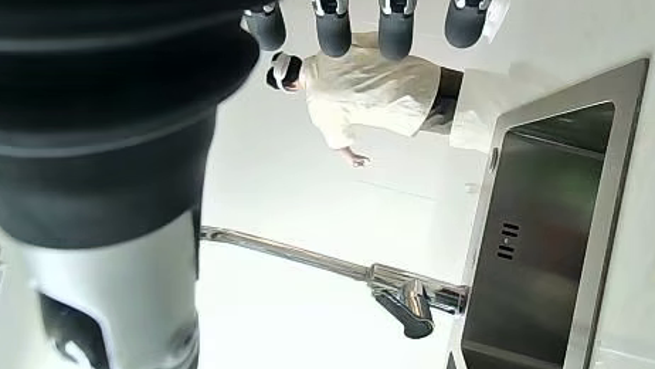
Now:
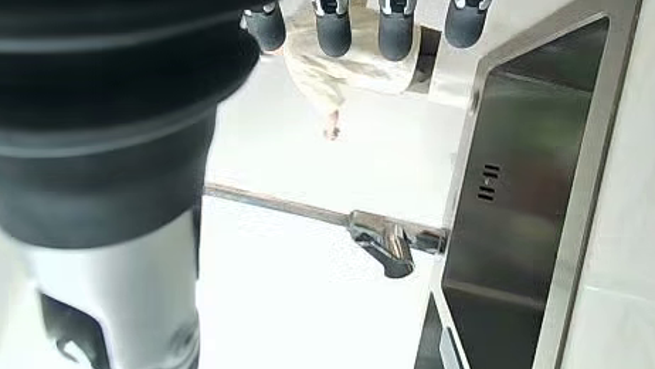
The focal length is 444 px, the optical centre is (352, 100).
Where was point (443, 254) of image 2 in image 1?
[462, 313]
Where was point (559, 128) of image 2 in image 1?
[577, 186]
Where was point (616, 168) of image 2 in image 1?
[622, 248]
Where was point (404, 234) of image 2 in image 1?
[424, 291]
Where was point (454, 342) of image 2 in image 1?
out of view
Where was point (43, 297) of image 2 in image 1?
on the gripper
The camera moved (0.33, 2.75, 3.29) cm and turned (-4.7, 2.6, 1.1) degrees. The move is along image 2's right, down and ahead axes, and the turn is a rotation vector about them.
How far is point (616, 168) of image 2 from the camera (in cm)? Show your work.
Same point in image 1: (622, 248)
Lens distortion: small
Corrected for the turn = (622, 248) rotated by (4.7, -2.6, -1.1) degrees = (592, 201)
Parallax in y = 201 - 168 = 33 px
Pixels from centre = 201 - 100 = 101 px
Depth = (focal length * move down - pixels from centre * move ahead) / parallax = (444 * 2.75 - 101 * 3.29) / 33 = (1221 - 332.29) / 33 = 888.71 / 33 = 26.9 cm
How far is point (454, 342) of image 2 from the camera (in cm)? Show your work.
Same point in image 1: out of view, so can't triangulate
Depth ≈ 45.4 cm
